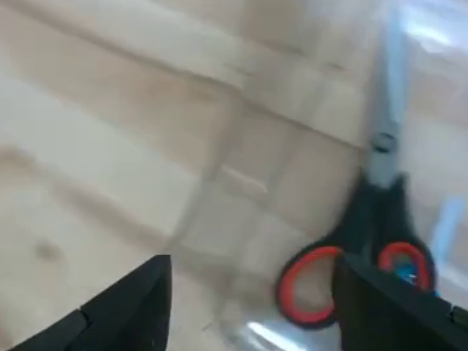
| the handle at (x=310, y=319) separation from fingertips | 13.0 cm |
